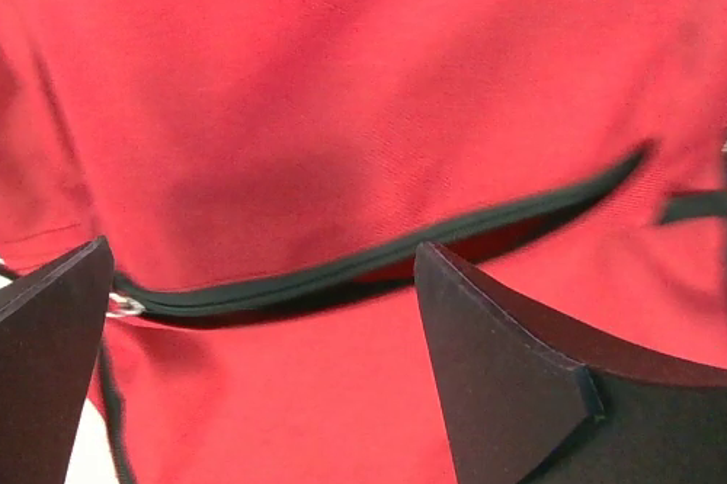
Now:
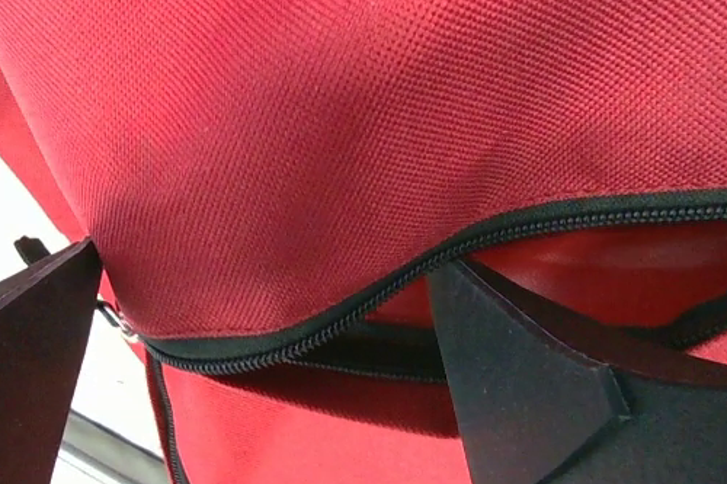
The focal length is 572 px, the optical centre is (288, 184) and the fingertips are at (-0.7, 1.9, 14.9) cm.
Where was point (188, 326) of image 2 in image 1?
[209, 278]
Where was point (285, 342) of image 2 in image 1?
[285, 286]
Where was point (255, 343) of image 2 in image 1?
[264, 285]
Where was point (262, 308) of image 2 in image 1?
[277, 264]
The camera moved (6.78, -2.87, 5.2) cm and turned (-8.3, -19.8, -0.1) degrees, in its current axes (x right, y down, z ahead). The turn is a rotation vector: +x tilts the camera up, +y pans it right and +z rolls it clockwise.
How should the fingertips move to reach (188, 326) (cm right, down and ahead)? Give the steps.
Match in image 1: (209, 278)
Lens distortion: small
Corrected for the turn = (209, 278) rotated by (8.3, 19.8, 0.1) degrees = (409, 194)
Disparity in x = 409 - 188 = 221 px
Pixels from centre = 409 - 288 = 121 px
Depth = (focal length * move right - pixels from centre * move ahead) / disparity = (572 * 6.78 - 121 * 5.2) / 221 = (3878.16 - 629.2) / 221 = 3248.96 / 221 = 14.7 cm
Right of the camera = (x - centre x) * depth / focal length = (188 - 288) * 14.7 / 572 = -2.6 cm
Down from the camera = (y - centre y) * depth / focal length = (326 - 184) * 14.7 / 572 = 3.6 cm
Offset = (right, down, depth) - fingertips = (-2.6, 3.6, 14.7) - (-0.7, 1.9, 14.9) = (-1.9, 1.7, -0.2) cm
Between the fingers? yes
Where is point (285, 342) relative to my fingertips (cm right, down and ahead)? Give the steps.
Match in image 1: (285, 286)
Lens distortion: small
Corrected for the turn = (285, 286) rotated by (8.3, 19.8, 0.1) degrees = (489, 205)
Disparity in x = 489 - 285 = 204 px
Pixels from centre = 489 - 288 = 201 px
Depth = (focal length * move right - pixels from centre * move ahead) / disparity = (572 * 6.78 - 201 * 5.2) / 204 = (3878.16 - 1045.2) / 204 = 2832.96 / 204 = 13.9 cm
Right of the camera = (x - centre x) * depth / focal length = (285 - 288) * 13.9 / 572 = -0.1 cm
Down from the camera = (y - centre y) * depth / focal length = (342 - 184) * 13.9 / 572 = 3.8 cm
Offset = (right, down, depth) - fingertips = (-0.1, 3.8, 13.9) - (-0.7, 1.9, 14.9) = (0.6, 1.9, -1.0) cm
Between the fingers? yes
